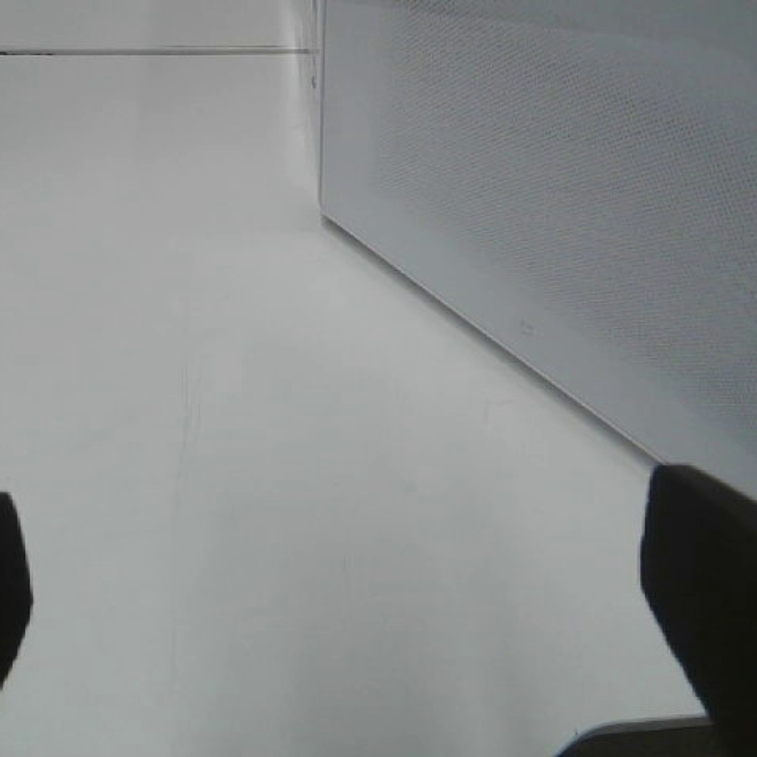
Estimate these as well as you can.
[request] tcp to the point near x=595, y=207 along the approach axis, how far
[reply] About 0.24 metres
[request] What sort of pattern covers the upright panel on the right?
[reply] It has a fine, regular pattern of tiny dots that looks like mesh or perforation.
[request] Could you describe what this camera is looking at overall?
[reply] The view is mostly a smooth, pale grey-white surface with a few faint marks. A light grey panel stands on the right, and a thin dark line crosses the surface at the upper left. Dark shapes, probably parts of the gripper, poke in at the lower left and right edges.
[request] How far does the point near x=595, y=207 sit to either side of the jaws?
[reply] Right by 0.12 metres
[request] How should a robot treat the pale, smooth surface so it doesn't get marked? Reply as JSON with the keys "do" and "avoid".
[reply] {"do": "touch it lightly and lift the gripper clear before moving", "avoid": "dragging hard or sharp edges across it"}
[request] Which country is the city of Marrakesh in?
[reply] Morocco
